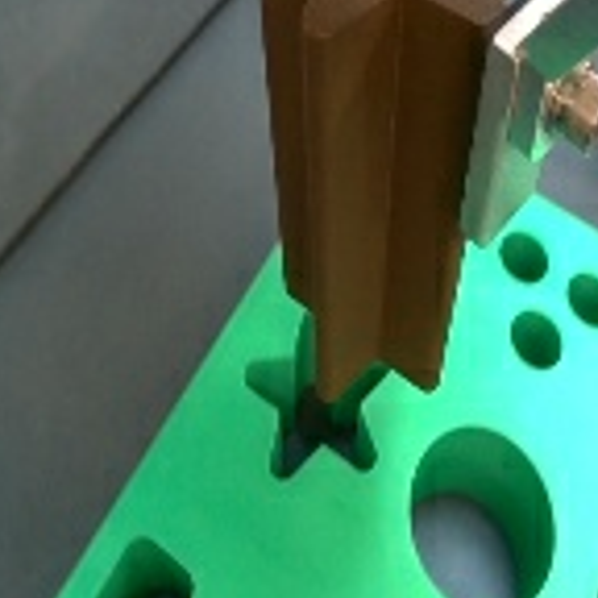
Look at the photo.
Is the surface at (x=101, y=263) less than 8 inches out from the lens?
No
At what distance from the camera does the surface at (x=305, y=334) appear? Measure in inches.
11
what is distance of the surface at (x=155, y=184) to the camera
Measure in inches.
14
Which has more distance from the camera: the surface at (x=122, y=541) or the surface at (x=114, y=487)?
surface at (x=114, y=487)
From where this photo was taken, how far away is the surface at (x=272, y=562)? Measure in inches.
9
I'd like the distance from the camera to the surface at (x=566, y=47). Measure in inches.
4
